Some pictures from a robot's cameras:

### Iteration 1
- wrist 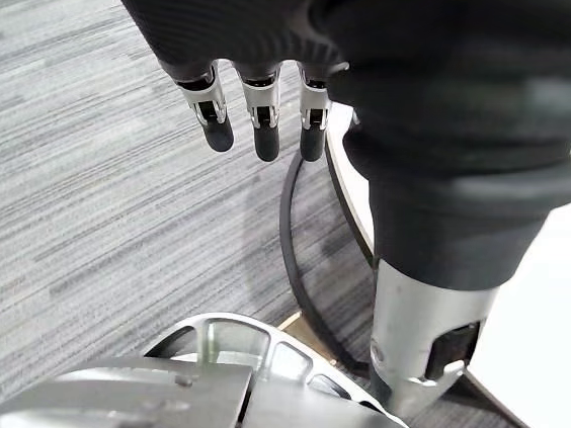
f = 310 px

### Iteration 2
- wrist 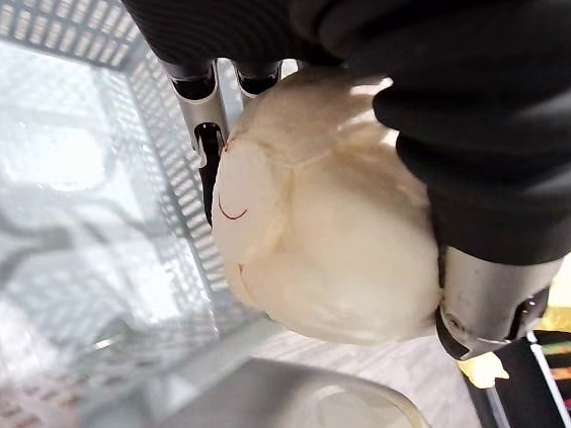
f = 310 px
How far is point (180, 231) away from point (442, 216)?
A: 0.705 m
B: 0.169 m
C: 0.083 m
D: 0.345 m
D

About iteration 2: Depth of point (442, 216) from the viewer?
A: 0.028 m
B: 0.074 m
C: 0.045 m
B

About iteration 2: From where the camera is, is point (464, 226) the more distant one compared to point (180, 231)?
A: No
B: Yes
A

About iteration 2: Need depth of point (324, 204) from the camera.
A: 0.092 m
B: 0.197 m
A

